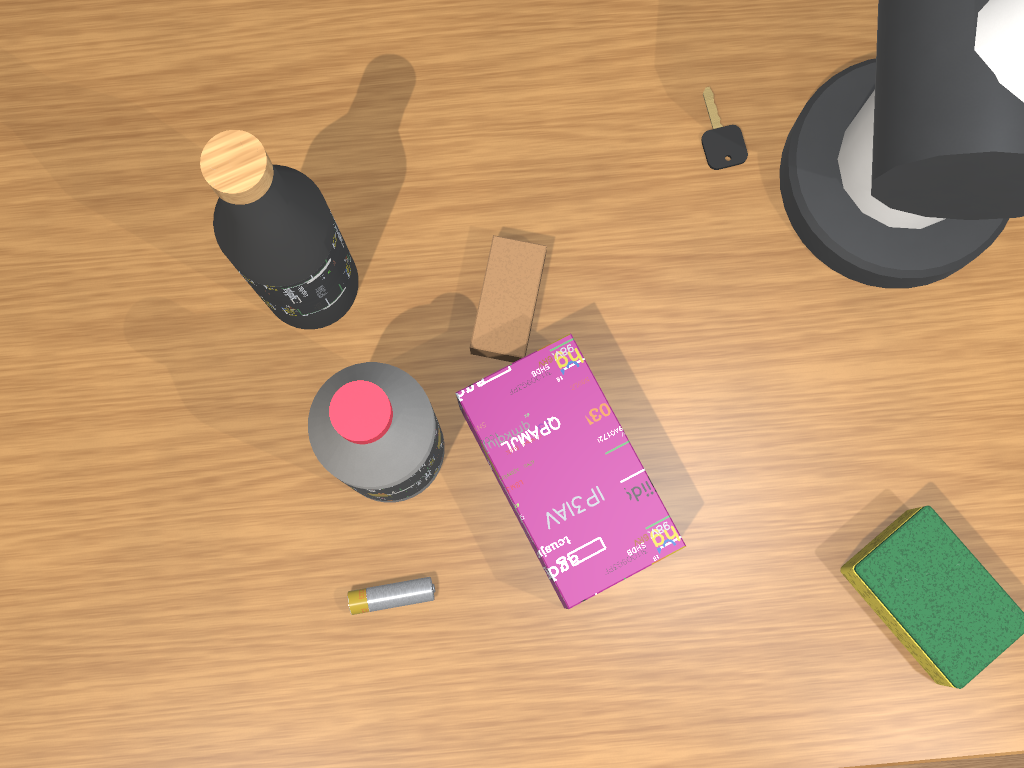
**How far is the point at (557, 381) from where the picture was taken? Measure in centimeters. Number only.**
74.5

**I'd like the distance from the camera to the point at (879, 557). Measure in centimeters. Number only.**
75.6

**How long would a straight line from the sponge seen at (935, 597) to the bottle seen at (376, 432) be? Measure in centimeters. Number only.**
34.1

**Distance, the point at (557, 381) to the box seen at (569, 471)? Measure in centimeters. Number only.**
5.1

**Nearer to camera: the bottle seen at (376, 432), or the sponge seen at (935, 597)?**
bottle

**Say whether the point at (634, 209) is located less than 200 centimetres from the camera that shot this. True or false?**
True.

